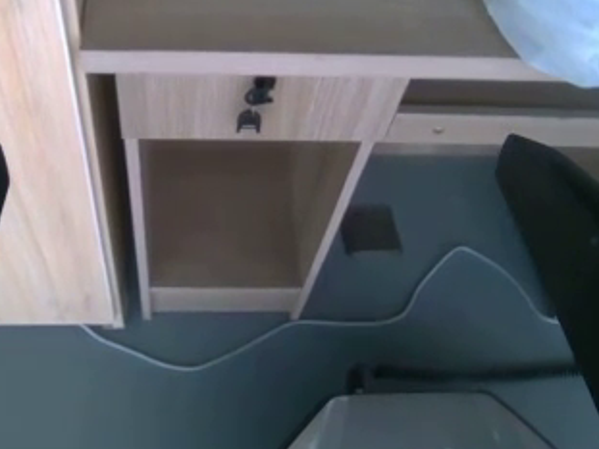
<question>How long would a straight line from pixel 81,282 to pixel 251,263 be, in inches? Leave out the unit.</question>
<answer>13.1</answer>
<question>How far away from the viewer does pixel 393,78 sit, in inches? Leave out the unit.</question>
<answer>26.0</answer>
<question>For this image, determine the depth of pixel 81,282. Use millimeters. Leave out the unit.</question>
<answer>985</answer>
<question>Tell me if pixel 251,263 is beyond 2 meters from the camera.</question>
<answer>no</answer>
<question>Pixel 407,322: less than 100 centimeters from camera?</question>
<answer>no</answer>
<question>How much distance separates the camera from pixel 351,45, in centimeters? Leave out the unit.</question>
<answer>60.5</answer>
